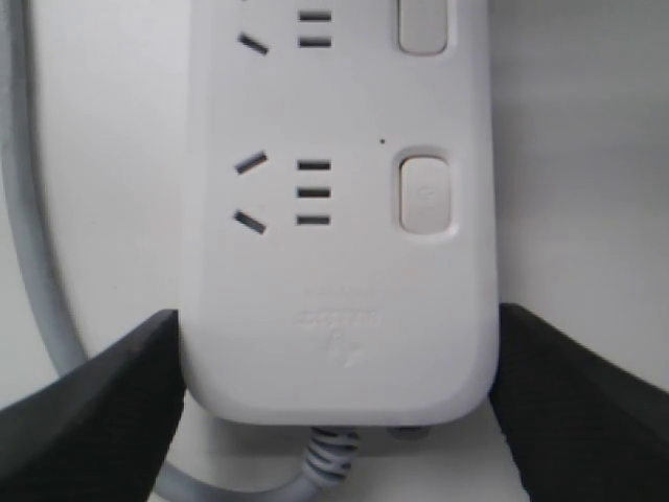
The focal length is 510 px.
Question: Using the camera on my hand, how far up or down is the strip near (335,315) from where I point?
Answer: Up by 1.6 cm.

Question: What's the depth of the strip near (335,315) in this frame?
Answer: 10.9 cm.

